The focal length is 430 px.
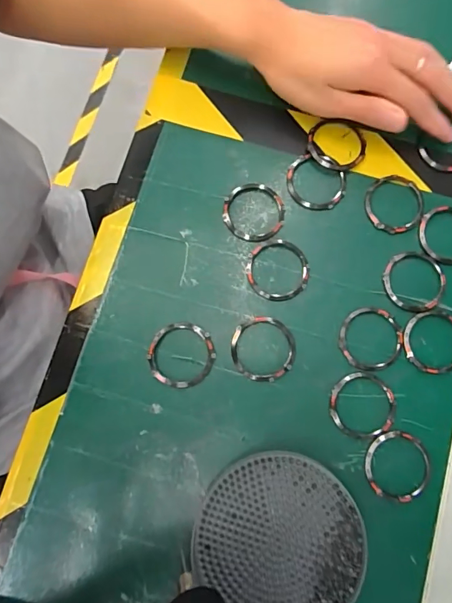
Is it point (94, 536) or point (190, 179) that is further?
point (190, 179)

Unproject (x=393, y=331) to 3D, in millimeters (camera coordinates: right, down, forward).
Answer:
(129, 23, 317)

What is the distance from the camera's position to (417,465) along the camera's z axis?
301mm

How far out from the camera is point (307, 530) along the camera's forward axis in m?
0.29

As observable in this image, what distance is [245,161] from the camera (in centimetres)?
34.7

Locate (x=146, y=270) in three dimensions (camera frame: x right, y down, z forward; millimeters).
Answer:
(-59, -24, 340)

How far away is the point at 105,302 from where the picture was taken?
33.5 cm

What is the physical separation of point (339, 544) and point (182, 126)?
33.6 centimetres

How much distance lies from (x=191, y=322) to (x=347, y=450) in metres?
0.15

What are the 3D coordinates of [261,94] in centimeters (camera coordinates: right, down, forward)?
(3.3, -17.7, 36.3)

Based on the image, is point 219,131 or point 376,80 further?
point 219,131

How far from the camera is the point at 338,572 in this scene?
28.6 centimetres

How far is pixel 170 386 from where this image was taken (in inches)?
12.72

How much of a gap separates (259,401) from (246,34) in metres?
0.27

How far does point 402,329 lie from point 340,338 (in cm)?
4.8

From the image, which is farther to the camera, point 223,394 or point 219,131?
point 219,131

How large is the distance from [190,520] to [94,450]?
8.4 cm

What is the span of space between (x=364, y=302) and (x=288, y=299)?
0.06 m

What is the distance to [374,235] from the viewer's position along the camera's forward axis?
1.088 feet

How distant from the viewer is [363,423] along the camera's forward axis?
1.016ft

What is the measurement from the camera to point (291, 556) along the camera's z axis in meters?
0.29
